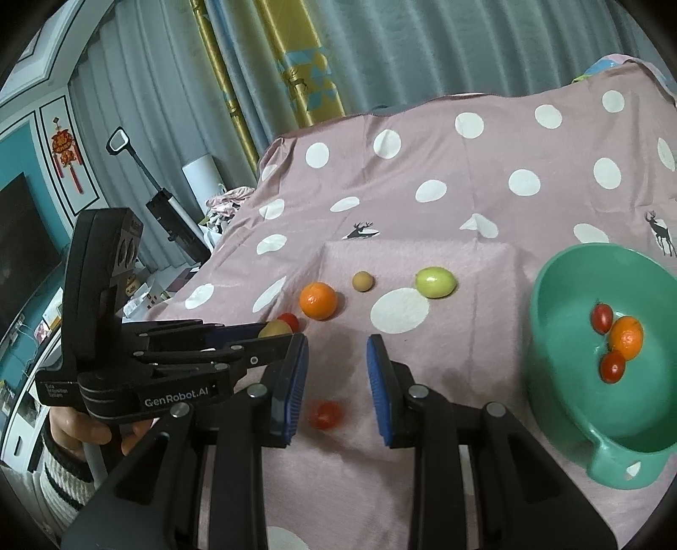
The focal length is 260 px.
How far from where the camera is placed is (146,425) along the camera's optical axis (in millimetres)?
108

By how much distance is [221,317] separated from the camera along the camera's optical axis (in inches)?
15.12

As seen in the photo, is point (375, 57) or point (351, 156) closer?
point (351, 156)

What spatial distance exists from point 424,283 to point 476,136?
40.9 centimetres

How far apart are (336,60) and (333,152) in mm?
550

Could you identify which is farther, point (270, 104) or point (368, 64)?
point (270, 104)

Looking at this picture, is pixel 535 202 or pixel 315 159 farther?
pixel 315 159

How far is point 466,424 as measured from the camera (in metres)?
0.062

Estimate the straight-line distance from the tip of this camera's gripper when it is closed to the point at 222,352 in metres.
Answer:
0.069

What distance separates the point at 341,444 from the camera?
0.186 meters

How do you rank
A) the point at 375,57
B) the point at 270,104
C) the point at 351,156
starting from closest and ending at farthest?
the point at 351,156, the point at 375,57, the point at 270,104

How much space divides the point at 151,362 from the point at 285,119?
3.692ft

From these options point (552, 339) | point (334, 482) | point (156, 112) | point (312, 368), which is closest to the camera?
point (334, 482)

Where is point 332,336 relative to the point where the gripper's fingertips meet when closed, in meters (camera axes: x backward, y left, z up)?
(-0.163, 0.010, -0.033)

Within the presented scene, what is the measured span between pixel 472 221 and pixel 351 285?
20.6cm

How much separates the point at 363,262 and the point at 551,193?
1.277ft

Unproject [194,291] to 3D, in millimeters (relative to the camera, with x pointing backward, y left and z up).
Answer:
(-483, 306, -32)

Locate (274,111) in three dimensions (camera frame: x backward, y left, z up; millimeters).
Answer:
(-914, 276, 693)

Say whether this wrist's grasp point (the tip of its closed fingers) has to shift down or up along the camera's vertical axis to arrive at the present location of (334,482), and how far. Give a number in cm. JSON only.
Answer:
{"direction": "down", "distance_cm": 10.7}

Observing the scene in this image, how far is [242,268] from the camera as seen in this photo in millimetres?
492

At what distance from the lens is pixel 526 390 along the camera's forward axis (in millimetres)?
143

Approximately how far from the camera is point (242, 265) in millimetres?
499

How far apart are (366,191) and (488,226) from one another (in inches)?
12.93

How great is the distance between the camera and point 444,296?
11.08 inches

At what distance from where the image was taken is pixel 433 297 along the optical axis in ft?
0.924

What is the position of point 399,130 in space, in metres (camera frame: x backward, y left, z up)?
(-0.526, -0.138, 0.339)

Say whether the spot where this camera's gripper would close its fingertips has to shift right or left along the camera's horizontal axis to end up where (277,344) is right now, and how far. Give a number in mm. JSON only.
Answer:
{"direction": "left", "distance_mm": 42}
